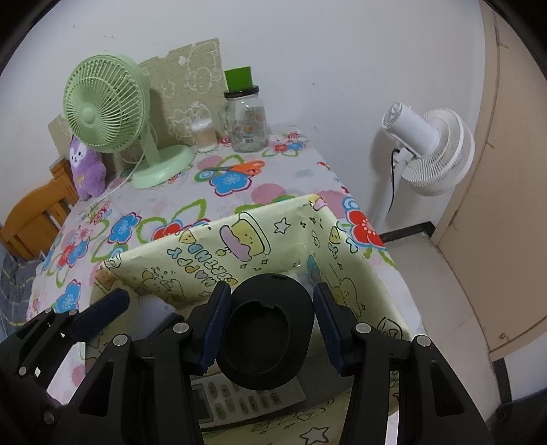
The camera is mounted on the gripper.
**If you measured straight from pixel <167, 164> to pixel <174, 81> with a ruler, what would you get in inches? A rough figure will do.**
about 9 inches

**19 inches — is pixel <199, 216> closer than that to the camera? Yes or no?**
yes

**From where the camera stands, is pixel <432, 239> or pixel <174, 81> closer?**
pixel <174, 81>

